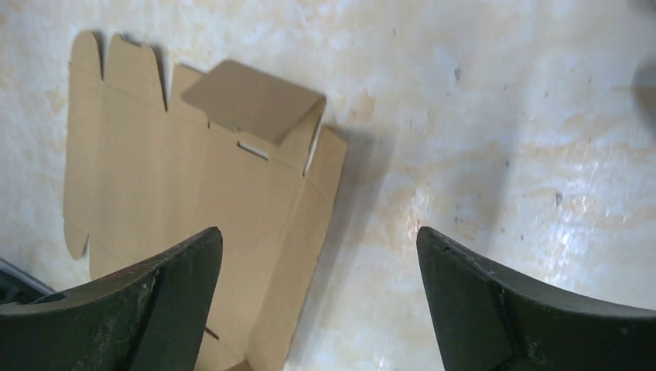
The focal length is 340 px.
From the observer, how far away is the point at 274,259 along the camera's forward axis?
10.25 inches

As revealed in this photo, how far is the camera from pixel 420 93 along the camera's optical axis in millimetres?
195

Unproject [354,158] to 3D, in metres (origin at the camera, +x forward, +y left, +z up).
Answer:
(0.218, -0.017, 0.019)

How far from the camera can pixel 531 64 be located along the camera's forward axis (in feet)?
0.554

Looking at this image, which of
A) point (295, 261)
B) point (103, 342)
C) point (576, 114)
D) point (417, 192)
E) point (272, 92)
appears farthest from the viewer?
point (295, 261)

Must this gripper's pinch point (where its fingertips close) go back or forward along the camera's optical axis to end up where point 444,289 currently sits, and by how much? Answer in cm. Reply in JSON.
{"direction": "back", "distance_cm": 3.3}

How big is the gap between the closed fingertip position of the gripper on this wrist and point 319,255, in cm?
9.5

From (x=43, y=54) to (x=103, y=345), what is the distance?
0.422 meters

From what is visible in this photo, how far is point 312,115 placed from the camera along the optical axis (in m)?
0.226

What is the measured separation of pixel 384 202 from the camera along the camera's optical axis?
8.46 inches

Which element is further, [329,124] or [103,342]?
[329,124]

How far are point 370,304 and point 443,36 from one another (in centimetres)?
17.5

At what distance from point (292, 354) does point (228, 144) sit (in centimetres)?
17.6

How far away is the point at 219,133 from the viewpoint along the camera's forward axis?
0.264 m

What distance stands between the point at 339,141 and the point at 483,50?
97mm

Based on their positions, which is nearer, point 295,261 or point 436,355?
point 436,355

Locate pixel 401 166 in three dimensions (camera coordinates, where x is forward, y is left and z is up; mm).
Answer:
(206, -45, 13)

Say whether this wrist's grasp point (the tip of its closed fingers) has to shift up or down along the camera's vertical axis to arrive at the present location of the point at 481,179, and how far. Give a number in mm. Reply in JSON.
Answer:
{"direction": "up", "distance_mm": 25}

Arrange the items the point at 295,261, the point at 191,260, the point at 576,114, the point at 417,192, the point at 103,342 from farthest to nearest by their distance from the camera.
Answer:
the point at 295,261
the point at 417,192
the point at 576,114
the point at 191,260
the point at 103,342

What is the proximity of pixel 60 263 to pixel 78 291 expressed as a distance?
0.431 meters

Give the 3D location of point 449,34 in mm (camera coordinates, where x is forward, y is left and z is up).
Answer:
(183, -67, 85)

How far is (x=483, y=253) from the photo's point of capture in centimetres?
19.3

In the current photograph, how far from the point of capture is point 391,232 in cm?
21.6

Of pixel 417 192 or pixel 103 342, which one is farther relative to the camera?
pixel 417 192

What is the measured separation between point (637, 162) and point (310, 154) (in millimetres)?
176

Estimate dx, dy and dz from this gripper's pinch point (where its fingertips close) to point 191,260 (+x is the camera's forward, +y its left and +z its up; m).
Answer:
(-0.036, 0.043, -0.004)

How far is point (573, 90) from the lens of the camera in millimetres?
163
